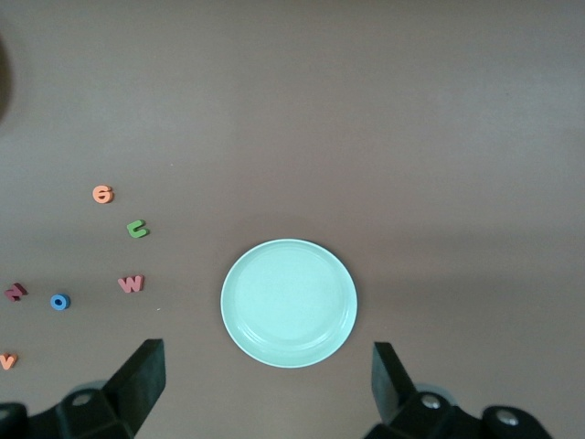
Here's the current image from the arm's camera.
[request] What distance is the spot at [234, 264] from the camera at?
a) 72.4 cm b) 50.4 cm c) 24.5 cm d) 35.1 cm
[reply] b) 50.4 cm
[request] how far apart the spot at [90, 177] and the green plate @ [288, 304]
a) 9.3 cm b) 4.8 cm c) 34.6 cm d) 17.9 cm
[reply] c) 34.6 cm
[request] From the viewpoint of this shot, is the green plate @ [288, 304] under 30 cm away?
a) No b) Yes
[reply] a) No
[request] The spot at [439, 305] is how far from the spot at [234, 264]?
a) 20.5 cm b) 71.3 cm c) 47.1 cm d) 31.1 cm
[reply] d) 31.1 cm
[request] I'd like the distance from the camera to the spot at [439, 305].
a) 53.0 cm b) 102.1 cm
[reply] a) 53.0 cm
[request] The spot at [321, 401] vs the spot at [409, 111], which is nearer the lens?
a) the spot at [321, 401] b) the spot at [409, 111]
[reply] b) the spot at [409, 111]
